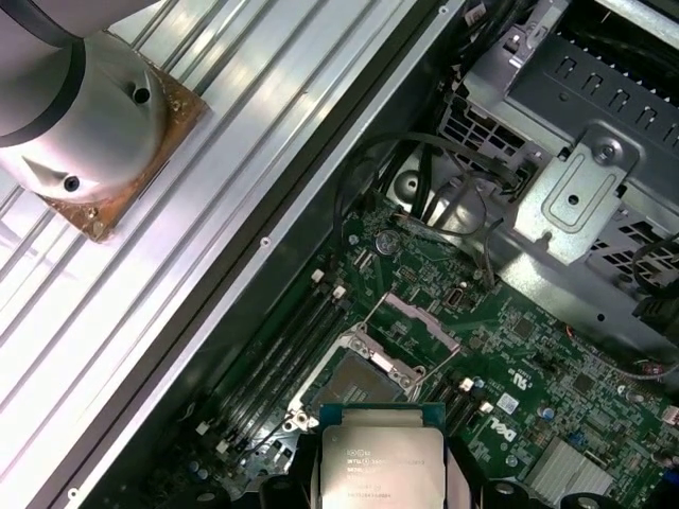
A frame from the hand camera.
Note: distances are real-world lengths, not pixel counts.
I'm wondering how far the spot at (x=436, y=167) is from the spot at (x=543, y=405). -> 20.5 centimetres
what depth is the spot at (x=272, y=317) at -> 33.0 centimetres
how far between the spot at (x=406, y=172) and the spot at (x=431, y=217) -> 4.2 centimetres
Give me the range from the camera to the spot at (x=436, y=167). -> 34.0 centimetres
How far does the camera sit from the spot at (x=543, y=405)? -> 32.3 centimetres
What's the distance to the spot at (x=406, y=172) from the camera position? -> 34.3 centimetres
I want to know how far the spot at (x=445, y=278) is from the camera. -> 33.1 centimetres
